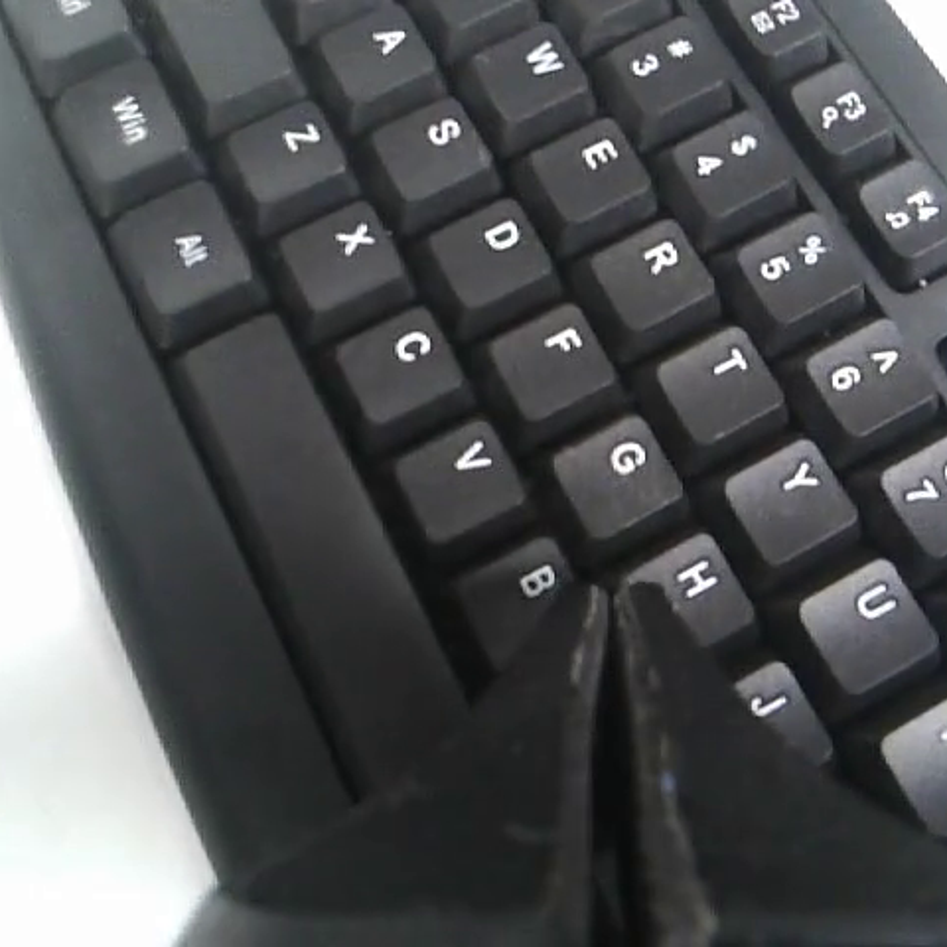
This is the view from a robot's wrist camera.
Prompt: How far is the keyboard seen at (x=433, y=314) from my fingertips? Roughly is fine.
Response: 60 mm.

